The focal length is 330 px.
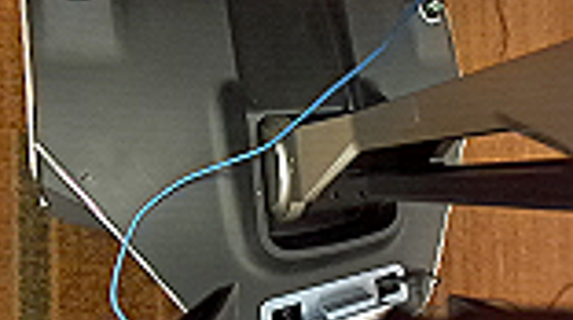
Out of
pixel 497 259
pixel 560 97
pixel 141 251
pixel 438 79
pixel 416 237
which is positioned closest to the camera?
pixel 560 97

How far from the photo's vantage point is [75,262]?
0.596 meters

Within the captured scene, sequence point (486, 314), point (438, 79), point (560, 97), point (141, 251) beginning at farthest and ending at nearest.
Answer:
1. point (438, 79)
2. point (141, 251)
3. point (560, 97)
4. point (486, 314)

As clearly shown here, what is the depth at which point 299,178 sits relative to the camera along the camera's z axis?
32.3 cm

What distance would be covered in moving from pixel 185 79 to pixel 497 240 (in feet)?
3.832

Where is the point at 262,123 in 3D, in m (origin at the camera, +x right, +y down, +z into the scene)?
(-0.027, -0.042, 0.380)

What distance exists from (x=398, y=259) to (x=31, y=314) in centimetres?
62.0

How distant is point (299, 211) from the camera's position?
0.355m

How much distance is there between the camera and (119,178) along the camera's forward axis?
35.8 cm

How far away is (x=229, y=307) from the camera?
0.113 m

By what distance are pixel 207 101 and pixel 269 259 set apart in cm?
20.4

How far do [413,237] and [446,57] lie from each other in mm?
326

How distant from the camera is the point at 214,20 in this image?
42.3cm

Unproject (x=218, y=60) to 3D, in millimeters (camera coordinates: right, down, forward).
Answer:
(-85, -124, 415)

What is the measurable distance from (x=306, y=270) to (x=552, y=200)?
31.0 cm

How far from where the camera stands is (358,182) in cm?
28.0

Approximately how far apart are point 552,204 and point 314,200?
199mm

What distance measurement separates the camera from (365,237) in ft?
1.410

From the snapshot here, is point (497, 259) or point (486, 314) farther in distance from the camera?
point (497, 259)

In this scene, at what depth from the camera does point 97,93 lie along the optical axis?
1.178 ft

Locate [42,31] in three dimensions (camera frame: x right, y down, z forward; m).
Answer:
(-0.254, -0.134, 0.345)

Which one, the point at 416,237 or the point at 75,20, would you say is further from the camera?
the point at 416,237

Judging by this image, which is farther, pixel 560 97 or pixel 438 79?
pixel 438 79
